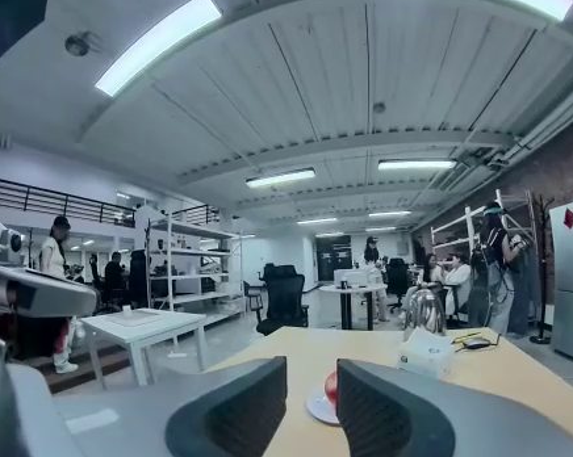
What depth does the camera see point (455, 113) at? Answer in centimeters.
~182.7 cm
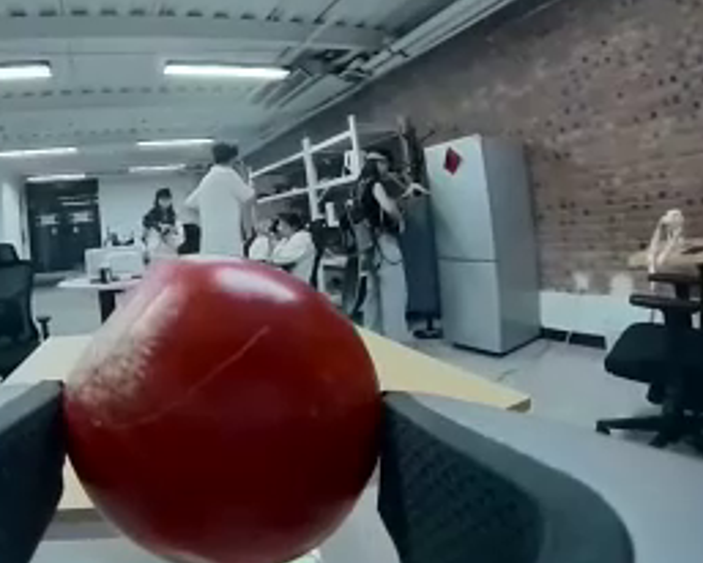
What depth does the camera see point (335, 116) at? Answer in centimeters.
~478.9 cm
